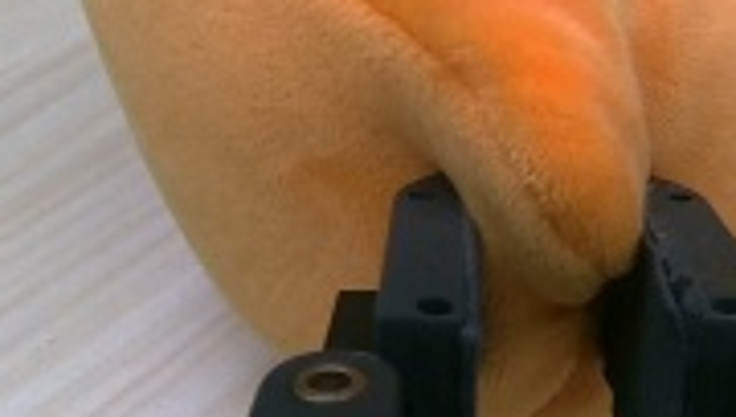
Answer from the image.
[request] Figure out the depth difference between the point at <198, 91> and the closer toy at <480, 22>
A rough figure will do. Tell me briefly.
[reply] 4 cm, approximately.
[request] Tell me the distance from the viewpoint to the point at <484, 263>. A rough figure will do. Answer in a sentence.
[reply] The depth is 9 cm.
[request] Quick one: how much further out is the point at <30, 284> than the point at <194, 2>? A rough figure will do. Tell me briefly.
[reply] About 7 cm.
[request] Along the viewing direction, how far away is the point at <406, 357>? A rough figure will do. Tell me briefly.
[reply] Roughly 7 cm from the viewpoint.
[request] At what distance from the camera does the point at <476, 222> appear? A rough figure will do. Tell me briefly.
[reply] Approximately 9 cm.
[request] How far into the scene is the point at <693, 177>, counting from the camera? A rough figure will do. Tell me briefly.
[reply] Close to 10 cm.
